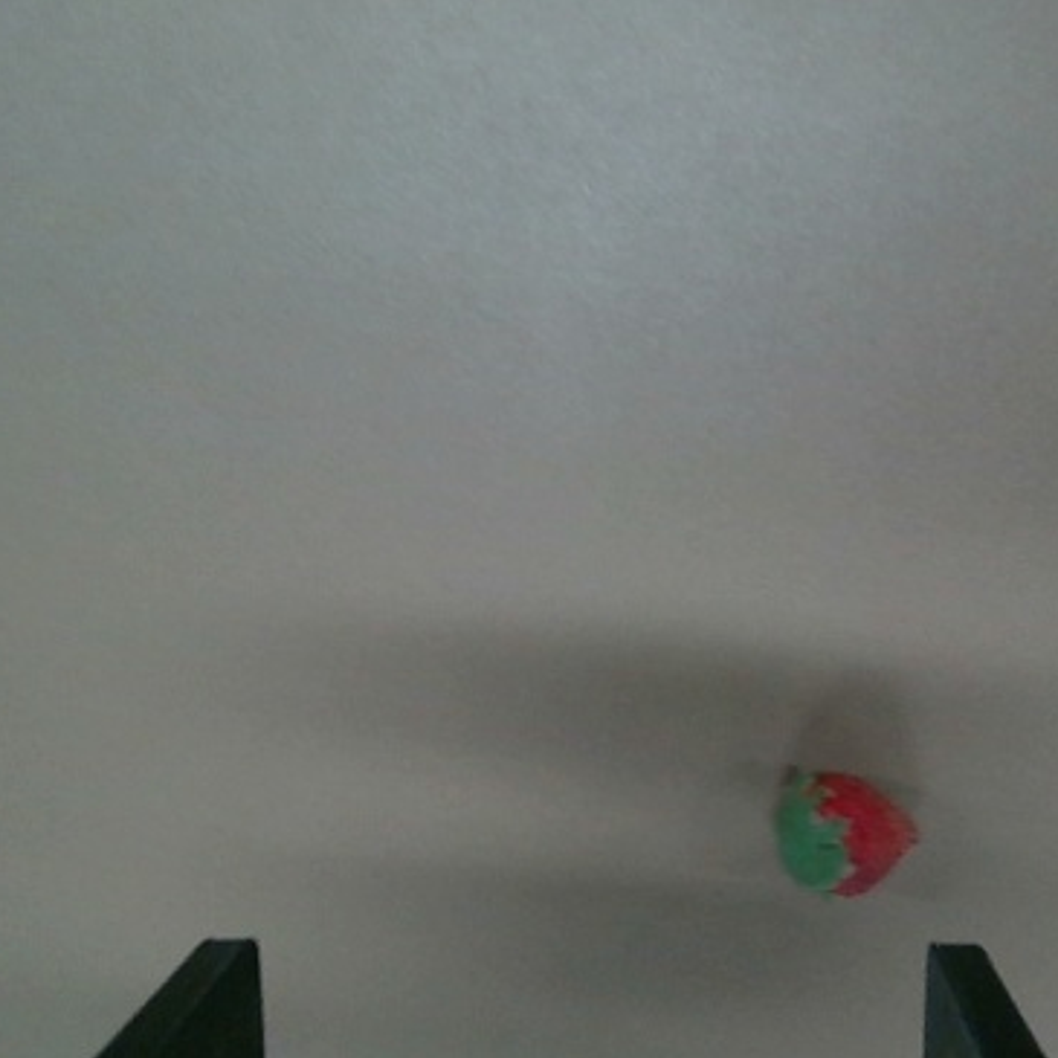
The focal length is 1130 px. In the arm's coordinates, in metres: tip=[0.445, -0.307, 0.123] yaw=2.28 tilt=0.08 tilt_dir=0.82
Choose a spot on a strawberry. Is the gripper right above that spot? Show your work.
Strawberry: at (847, 836)
Spot straight below the gripper: (622, 700)
Gap right in the image ≈ 0.053 m
Gap up in the image ≈ -0.026 m
Image right, in the arm's axes = (cos(yaw), sin(yaw)) = (cos(2.28), sin(2.28)) = (-0.651, 0.759)
Image up, in the arm's axes = (-sin(yaw), cos(yaw)) = (-0.759, -0.651)
Move = gap right · image right + gap up · image up = 0.053 · (-0.651, 0.759) + (-0.026) · (-0.759, -0.651) = (-0.015, 0.057) m
New position = tip + move = (0.445, -0.307) + (-0.015, 0.057) = (0.430, -0.250) m
Distance to move = √((-0.015)² + 0.057²) = 0.059 m
Lined up (within 0.02 m)? 0.059 ≥ 0.02, so no
